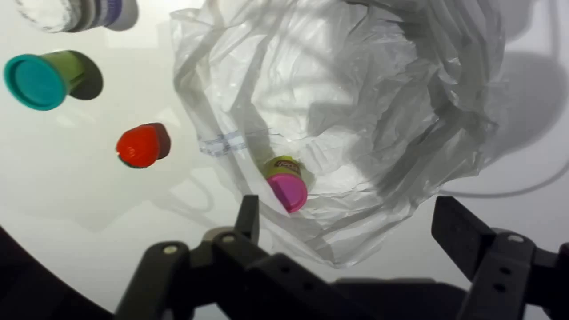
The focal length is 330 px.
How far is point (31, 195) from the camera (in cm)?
43.2
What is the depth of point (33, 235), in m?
0.46
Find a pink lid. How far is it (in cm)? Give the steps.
Pixel: (291, 191)
Edges: (277, 197), (303, 181)
Span in the image = sqrt((303 - 277)^2 + (197 - 181)^2) = 31 px
True span: about 3.2 cm
Distance from the camera = focal length * true span / span in the image = 330 * 3.2 / 31 = 34.1 cm
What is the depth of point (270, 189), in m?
0.33
